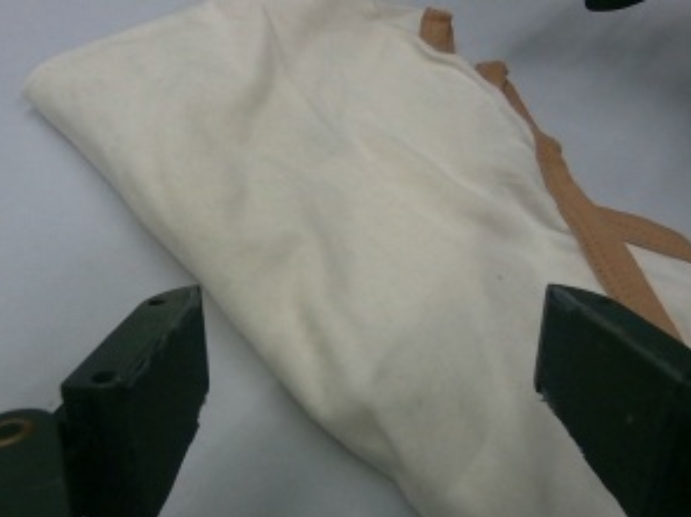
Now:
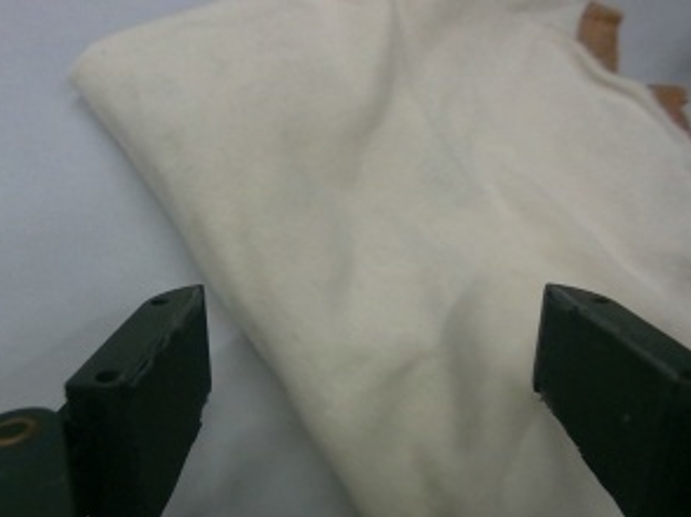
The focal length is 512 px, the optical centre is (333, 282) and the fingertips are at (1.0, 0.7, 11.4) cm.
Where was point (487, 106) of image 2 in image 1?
[351, 86]
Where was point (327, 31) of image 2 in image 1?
[220, 40]
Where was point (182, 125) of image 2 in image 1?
[111, 110]
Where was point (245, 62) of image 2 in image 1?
[157, 64]
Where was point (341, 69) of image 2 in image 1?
[231, 63]
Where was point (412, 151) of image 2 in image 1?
[293, 119]
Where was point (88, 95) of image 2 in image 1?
[39, 104]
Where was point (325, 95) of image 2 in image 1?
[219, 81]
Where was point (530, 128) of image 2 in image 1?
[384, 97]
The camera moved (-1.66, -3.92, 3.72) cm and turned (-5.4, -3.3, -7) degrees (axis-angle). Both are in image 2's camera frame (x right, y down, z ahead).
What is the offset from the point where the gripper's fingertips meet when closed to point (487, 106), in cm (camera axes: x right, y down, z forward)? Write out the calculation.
Match in image 1: (351, 86)
Lens distortion: small
Without the rotation = (351, 86) rotated by (5.4, 3.3, 7) degrees = (410, 33)
Shift in x = 410 - 487 = -77 px
Pixels from centre = 410 - 333 = 77 px
Depth = (focal length * move right - pixels from centre * move ahead) / shift = (512 * (-1.66) - 77 * 3.72) / (-77) = (-849.92 - 286.44) / (-77) = -1136.36 / (-77) = 14.8 cm
Right of the camera = (x - centre x) * depth / focal length = (487 - 333) * 14.8 / 512 = 4.5 cm
Down from the camera = (y - centre y) * depth / focal length = (106 - 282) * 14.8 / 512 = -5.1 cm
From the fingertips = (right, down, depth) - fingertips = (4.5, -5.1, 14.8) - (1.0, 0.7, 11.4) = (3.5, -5.8, 3.4) cm
Would closing now pinch that exact spot? no
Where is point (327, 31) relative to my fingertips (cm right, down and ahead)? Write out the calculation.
Match in image 1: (220, 40)
Lens distortion: small
Without the rotation = (220, 40) rotated by (5.4, 3.3, 7) degrees = (280, -30)
Shift in y = -30 - 31 = -61 px
Pixels from centre = -30 - 282 = -312 px
Depth = (focal length * move down - pixels from centre * move ahead) / shift = (512 * (-3.92) - (-312) * 3.72) / (-61) = (-2007.04 - (-1160.64)) / (-61) = -846.4 / (-61) = 13.9 cm
Right of the camera = (x - centre x) * depth / focal length = (327 - 333) * 13.9 / 512 = -0.2 cm
Down from the camera = (y - centre y) * depth / focal length = (31 - 282) * 13.9 / 512 = -6.8 cm
From the fingertips = (right, down, depth) - fingertips = (-0.2, -6.8, 13.9) - (1.0, 0.7, 11.4) = (-1.2, -7.5, 2.5) cm
Would closing now pinch that exact spot? no
